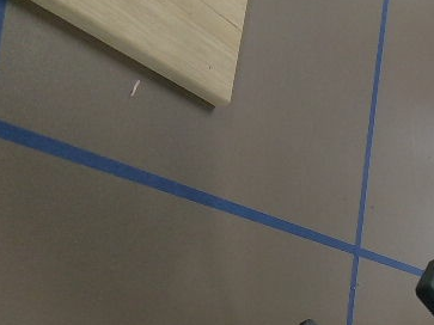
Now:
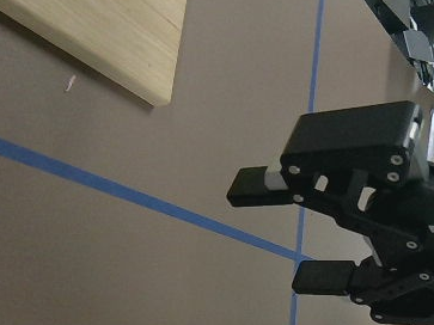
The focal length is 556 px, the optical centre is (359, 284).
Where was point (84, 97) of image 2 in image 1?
[147, 100]
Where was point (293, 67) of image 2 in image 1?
[357, 59]
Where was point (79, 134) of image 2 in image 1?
[143, 137]
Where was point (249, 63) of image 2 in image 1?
[311, 58]
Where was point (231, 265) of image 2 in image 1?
[288, 260]
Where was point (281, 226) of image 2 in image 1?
[340, 220]
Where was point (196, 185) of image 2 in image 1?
[255, 182]
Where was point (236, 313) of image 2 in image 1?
[292, 307]
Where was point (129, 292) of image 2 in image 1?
[189, 287]
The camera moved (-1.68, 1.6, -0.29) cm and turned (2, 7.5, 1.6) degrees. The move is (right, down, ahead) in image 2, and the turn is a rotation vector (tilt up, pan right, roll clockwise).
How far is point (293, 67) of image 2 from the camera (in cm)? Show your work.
Same point in image 1: (357, 59)
Lens distortion: small
Corrected for the turn = (357, 59) rotated by (-2, -7.5, -1.6) degrees = (278, 80)
Parallax in x = 278 − 293 = -15 px
Pixels from centre = 278 − 359 = -81 px
Depth = (focal length × move right − pixels from centre × move ahead) / parallax = (556 × (-1.68) − (-81) × (-0.29)) / (-15) = (-934.08 − 23.49) / (-15) = -957.57 / (-15) = 63.8 cm
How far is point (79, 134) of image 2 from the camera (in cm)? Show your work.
Same point in image 1: (143, 137)
Lens distortion: small
Corrected for the turn = (143, 137) rotated by (-2, -7.5, -1.6) degrees = (52, 156)
Parallax in x = 52 − 79 = -27 px
Pixels from centre = 52 − 359 = -307 px
Depth = (focal length × move right − pixels from centre × move ahead) / parallax = (556 × (-1.68) − (-307) × (-0.29)) / (-27) = (-934.08 − 89.03) / (-27) = -1023.11 / (-27) = 37.9 cm
